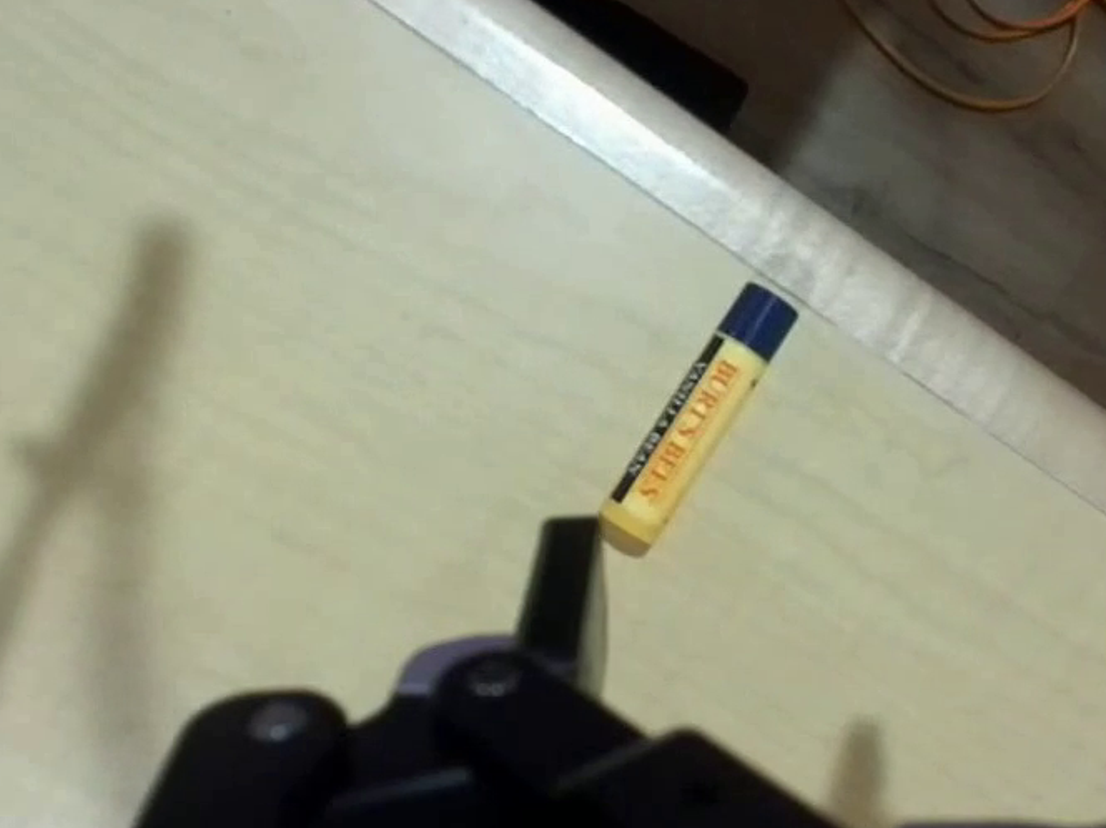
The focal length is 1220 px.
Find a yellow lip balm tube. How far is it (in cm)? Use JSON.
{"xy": [687, 436], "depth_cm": 30.6}
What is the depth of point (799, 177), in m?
1.135
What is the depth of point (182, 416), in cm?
29.6
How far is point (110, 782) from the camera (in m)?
0.299
